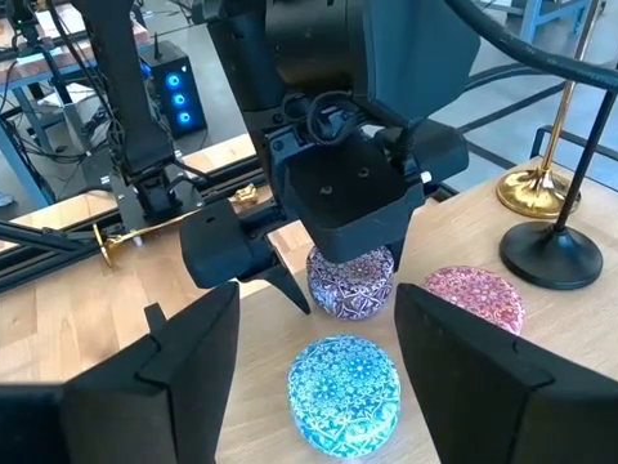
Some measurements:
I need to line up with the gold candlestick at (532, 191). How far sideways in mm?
right: 208
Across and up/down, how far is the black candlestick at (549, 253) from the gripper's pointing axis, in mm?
right: 184 / down: 68
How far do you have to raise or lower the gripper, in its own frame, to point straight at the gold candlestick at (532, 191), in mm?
down: 41
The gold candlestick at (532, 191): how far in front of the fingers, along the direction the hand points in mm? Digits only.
257
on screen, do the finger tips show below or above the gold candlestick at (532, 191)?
below
